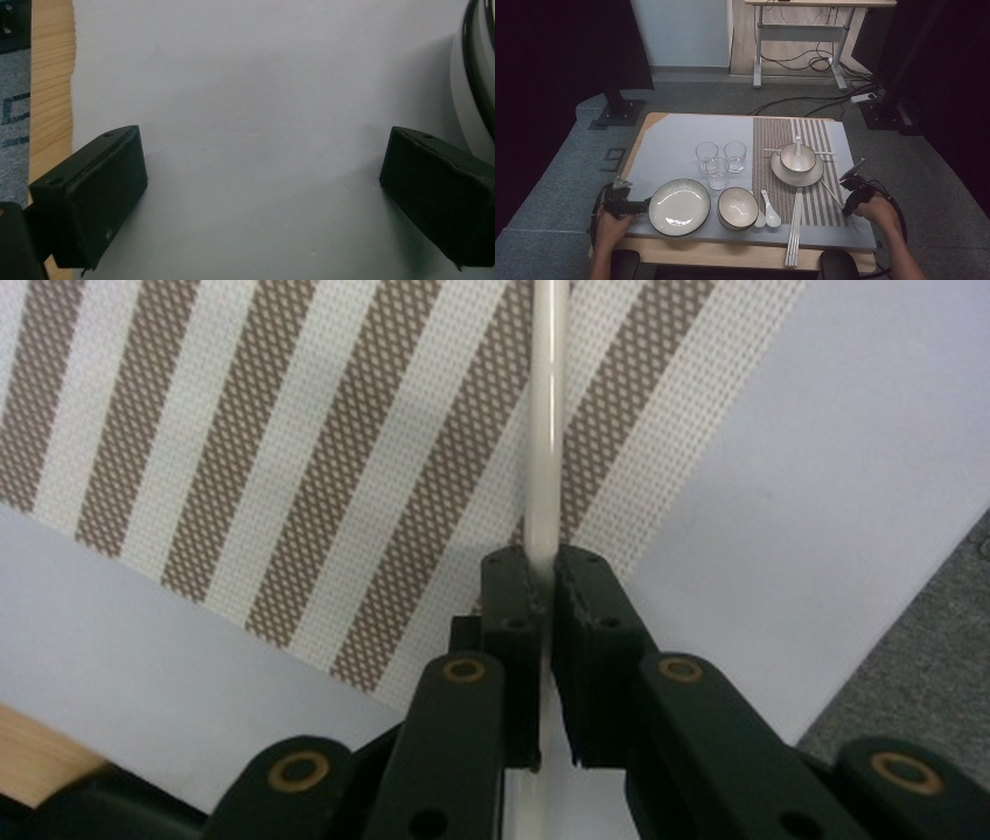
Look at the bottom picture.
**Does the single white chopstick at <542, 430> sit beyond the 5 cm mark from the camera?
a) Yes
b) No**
a

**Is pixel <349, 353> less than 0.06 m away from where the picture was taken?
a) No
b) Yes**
a

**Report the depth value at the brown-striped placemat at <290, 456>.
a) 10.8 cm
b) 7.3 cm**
a

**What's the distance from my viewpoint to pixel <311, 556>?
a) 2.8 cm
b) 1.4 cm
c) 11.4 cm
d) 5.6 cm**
c

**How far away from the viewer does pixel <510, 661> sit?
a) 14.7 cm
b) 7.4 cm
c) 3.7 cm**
b

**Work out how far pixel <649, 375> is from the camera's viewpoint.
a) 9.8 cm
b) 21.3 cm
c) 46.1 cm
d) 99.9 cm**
a

